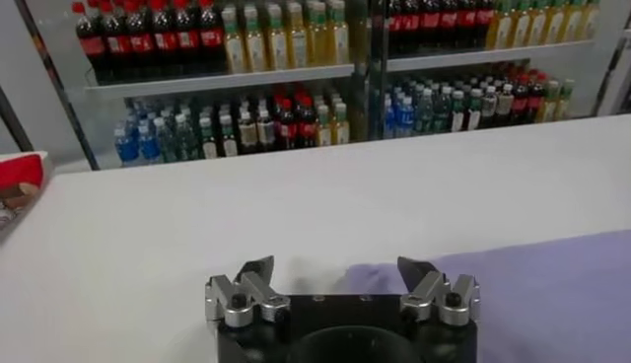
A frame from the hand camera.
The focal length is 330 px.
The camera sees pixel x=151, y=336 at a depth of 210 millimeters.
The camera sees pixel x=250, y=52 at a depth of 1079 millimeters.
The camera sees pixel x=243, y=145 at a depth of 1235 millimeters.
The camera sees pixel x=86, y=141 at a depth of 1043 millimeters.
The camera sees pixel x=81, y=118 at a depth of 1020 millimeters.
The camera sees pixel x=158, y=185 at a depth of 361 millimeters.
